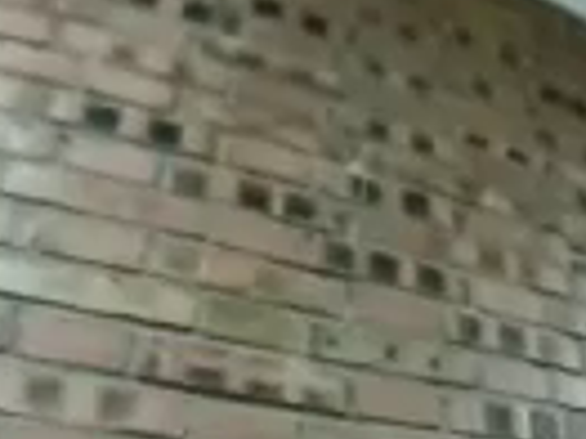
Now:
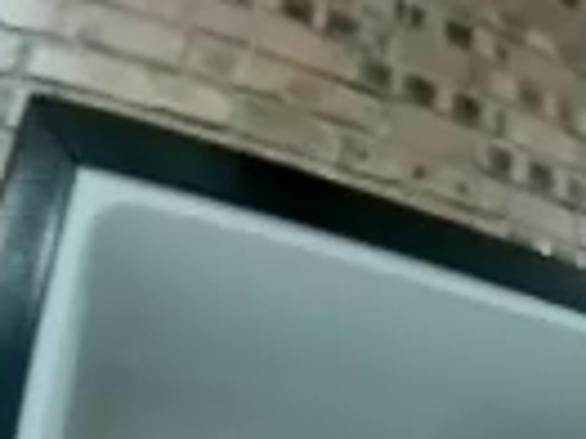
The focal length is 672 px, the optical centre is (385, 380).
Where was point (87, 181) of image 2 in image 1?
out of view
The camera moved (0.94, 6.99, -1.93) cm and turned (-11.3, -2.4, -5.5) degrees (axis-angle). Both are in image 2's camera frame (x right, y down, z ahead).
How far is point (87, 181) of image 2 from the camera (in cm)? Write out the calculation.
Match in image 1: out of view, so can't triangulate
Estimated depth ≈ 19.9 cm
